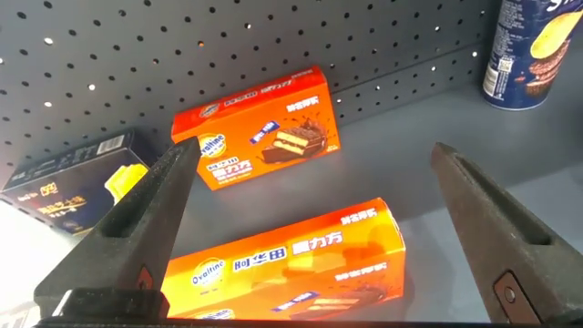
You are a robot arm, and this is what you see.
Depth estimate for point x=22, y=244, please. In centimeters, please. roughly 39.0 centimeters
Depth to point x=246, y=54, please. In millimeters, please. roughly 315 millimeters
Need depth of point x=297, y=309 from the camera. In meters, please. roughly 0.220 meters
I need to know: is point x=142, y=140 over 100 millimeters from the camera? yes
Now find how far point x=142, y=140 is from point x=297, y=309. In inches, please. roughly 10.3 inches
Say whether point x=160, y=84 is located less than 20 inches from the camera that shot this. yes
